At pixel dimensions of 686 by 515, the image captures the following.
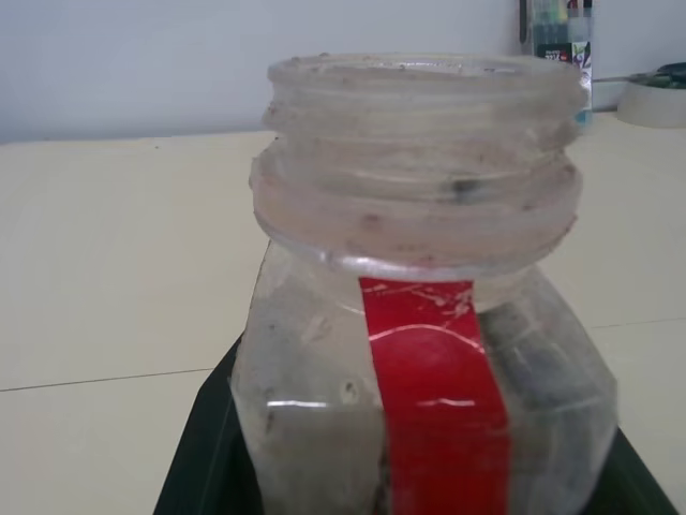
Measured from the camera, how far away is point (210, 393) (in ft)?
0.236

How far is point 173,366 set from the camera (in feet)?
0.732

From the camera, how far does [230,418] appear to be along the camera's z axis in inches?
2.56

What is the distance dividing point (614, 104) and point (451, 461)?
65.6cm

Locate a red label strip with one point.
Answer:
[434, 398]

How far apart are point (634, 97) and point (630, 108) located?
0.047 ft

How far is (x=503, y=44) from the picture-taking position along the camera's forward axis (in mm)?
523

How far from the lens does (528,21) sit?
18.91 inches

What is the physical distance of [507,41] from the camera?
52.3 cm

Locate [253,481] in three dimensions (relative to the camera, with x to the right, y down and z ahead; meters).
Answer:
(-0.014, 0.034, 0.063)

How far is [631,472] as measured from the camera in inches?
2.57

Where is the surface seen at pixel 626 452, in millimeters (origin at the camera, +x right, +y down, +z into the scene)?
(47, 32, 69)

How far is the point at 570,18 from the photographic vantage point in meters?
0.484
